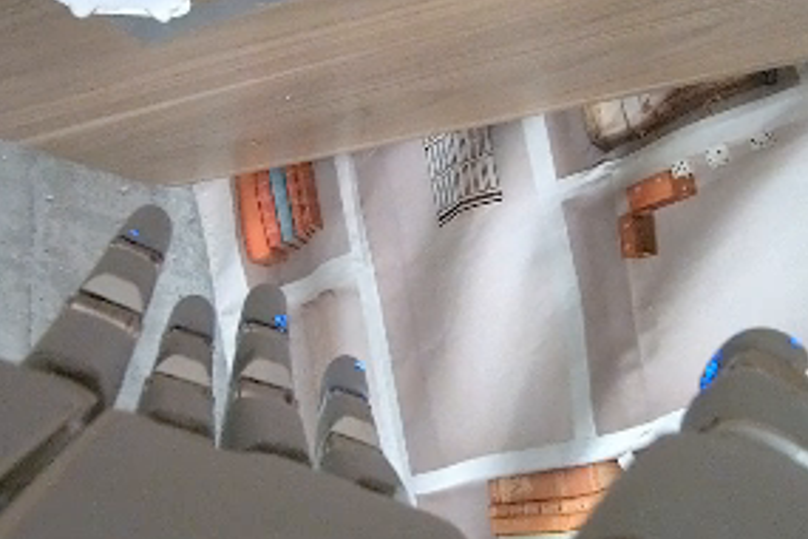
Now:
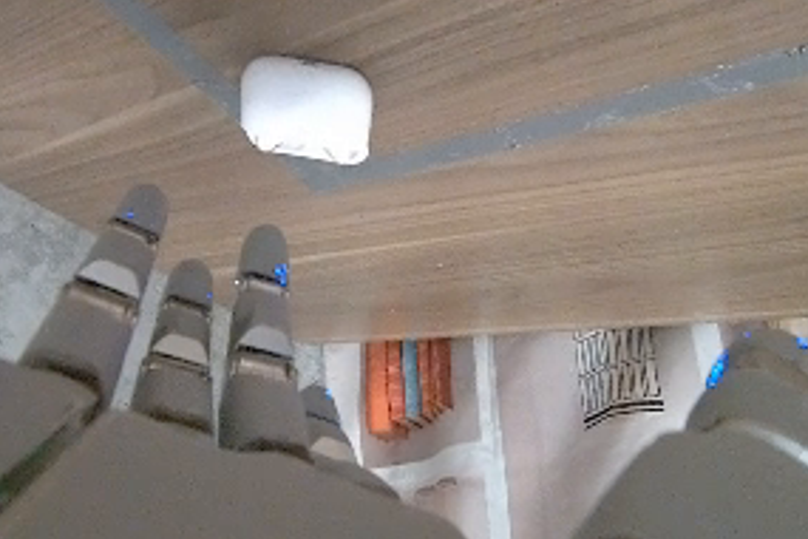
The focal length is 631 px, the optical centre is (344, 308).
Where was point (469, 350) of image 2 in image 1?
[331, 169]
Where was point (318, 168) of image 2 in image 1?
[144, 22]
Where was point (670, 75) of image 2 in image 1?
out of view
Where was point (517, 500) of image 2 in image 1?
[387, 297]
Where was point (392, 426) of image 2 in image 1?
[271, 252]
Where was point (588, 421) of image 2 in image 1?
[441, 219]
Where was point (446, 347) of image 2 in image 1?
[310, 169]
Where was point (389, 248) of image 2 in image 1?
[235, 87]
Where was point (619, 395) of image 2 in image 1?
[465, 191]
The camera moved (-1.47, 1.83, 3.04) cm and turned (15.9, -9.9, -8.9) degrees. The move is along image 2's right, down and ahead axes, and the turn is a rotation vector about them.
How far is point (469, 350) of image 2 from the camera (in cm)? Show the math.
Match in image 1: (331, 169)
Lens distortion: small, but non-square pixels can throw off triangulation
Depth ≈ 57.2 cm
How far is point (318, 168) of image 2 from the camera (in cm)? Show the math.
Match in image 1: (144, 22)
Lens distortion: small, but non-square pixels can throw off triangulation
Depth ≈ 35.2 cm
